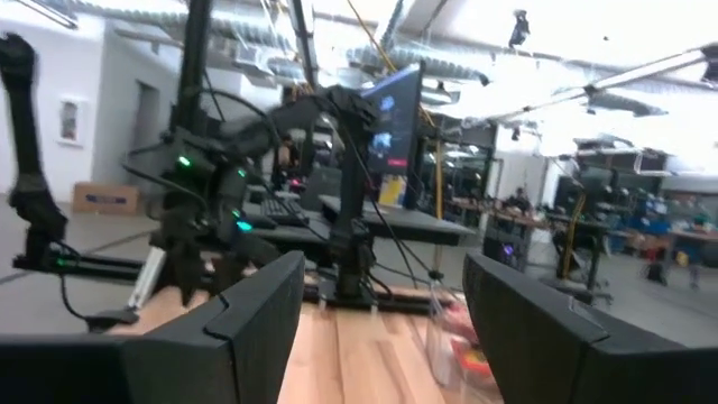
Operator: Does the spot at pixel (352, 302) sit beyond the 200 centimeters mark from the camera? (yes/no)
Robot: No
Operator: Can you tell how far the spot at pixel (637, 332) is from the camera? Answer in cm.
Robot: The camera is 6.1 centimeters from the spot at pixel (637, 332).
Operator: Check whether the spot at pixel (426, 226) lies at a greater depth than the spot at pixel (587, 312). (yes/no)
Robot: Yes
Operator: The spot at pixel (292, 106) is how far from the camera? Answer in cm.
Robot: The depth is 59.4 centimeters.
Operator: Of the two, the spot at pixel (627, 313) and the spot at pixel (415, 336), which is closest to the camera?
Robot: Should be the spot at pixel (415, 336).
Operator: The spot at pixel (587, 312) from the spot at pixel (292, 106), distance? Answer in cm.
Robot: I'd say 57.5 centimeters.
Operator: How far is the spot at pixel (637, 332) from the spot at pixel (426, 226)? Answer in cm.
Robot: About 105.2 centimeters apart.
